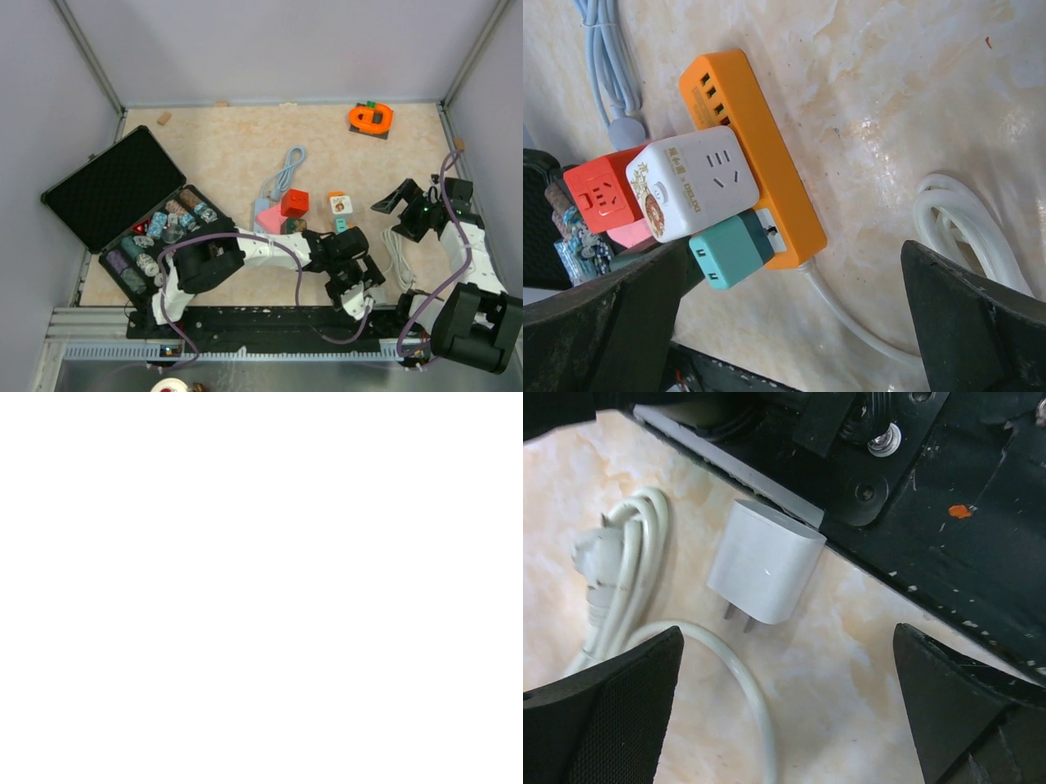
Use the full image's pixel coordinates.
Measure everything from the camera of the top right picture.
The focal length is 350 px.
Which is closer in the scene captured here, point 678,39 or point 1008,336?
point 1008,336

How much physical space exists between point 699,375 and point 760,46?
546 millimetres

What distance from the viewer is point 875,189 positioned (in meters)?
0.215

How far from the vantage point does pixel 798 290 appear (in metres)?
0.313

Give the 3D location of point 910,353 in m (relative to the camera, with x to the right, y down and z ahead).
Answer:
(0.089, 0.112, 0.243)

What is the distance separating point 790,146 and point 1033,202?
0.497 feet

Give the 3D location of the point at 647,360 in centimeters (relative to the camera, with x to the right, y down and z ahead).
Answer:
(-4.2, 5.1, 11.0)

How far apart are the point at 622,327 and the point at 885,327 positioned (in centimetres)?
20.6

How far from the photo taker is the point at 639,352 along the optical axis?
10.5 centimetres

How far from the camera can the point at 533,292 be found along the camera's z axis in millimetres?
793

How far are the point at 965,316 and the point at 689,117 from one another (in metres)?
0.295

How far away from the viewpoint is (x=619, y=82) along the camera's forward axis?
0.355m

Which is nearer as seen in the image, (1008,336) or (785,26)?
(1008,336)

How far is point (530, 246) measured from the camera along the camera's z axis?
695 millimetres

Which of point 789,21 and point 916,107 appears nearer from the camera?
point 916,107

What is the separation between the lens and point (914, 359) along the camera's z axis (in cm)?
23.9

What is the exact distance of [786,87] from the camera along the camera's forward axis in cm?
23.5
